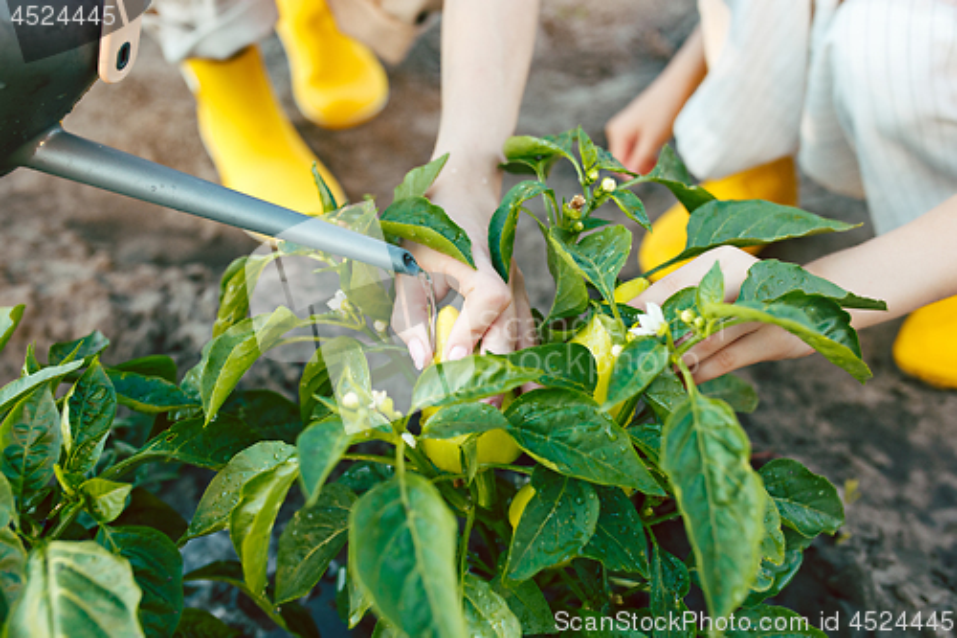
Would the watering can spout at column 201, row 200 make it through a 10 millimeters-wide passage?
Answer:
No.
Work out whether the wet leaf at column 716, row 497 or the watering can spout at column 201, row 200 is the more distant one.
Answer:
watering can spout
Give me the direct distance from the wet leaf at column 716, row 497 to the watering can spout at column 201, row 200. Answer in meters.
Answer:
0.373
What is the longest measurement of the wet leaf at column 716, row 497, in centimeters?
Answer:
11.8
